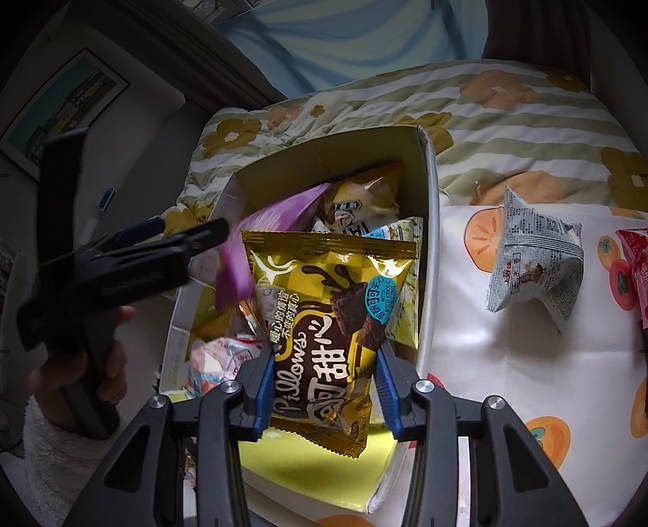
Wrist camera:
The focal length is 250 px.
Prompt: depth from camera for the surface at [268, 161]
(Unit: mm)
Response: 270 mm.

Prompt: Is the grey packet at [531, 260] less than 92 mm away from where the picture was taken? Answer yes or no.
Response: No.

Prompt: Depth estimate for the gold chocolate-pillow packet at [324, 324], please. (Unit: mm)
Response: 101 mm.

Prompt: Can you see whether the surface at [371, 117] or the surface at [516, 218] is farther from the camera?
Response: The surface at [371, 117].

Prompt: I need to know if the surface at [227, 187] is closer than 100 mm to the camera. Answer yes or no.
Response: No.

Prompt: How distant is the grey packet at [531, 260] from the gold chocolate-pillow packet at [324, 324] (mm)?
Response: 166 mm.

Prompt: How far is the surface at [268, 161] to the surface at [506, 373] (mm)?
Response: 341 mm.

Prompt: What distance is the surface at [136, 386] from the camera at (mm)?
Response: 865 mm.

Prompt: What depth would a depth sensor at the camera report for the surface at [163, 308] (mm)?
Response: 1018 mm.

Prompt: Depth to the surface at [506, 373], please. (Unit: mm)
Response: 169 mm.

